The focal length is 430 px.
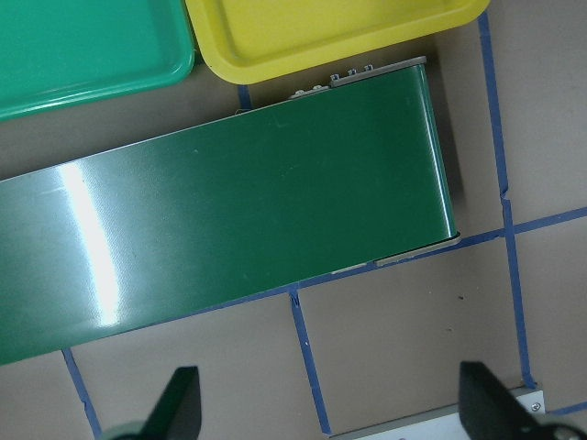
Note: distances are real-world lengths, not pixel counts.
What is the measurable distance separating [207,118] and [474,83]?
26.1cm

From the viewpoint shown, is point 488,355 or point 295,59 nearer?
point 295,59

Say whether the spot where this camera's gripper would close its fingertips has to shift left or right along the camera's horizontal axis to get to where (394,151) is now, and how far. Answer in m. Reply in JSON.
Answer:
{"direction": "right", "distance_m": 0.071}

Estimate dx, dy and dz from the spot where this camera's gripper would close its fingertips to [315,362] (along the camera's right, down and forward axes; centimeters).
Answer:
(1.1, 9.9, 30.8)

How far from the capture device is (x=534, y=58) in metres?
0.415

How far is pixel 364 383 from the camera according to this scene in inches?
18.84

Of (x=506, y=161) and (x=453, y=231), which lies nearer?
(x=453, y=231)

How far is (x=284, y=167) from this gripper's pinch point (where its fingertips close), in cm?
21.8

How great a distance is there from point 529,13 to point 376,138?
0.693 feet

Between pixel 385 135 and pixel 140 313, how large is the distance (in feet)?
0.843

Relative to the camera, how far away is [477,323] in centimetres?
47.3

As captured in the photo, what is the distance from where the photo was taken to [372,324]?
1.522ft

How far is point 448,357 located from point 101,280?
371 mm

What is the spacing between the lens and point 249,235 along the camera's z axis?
1.184ft

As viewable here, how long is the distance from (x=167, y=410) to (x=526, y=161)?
17.13 inches

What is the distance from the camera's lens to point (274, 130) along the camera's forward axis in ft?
1.135

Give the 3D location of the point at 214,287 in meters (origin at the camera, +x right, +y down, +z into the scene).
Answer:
(-0.070, 0.058, 0.367)

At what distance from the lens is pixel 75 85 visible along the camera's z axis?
15.27 inches

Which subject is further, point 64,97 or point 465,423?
point 64,97

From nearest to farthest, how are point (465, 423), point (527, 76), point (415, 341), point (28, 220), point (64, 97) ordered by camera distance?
point (465, 423) < point (28, 220) < point (64, 97) < point (527, 76) < point (415, 341)

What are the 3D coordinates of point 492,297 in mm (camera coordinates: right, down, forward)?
(215, 85, 467)

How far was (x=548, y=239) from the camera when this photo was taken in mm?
457

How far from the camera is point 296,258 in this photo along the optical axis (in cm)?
36.7

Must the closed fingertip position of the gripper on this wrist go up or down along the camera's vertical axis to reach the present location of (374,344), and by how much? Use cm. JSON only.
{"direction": "down", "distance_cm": 7.9}

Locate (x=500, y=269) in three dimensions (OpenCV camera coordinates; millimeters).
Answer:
(221, 53, 461)

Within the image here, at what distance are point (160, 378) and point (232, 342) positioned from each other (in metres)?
0.088

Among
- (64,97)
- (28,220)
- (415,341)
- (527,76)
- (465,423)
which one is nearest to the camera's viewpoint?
(465,423)
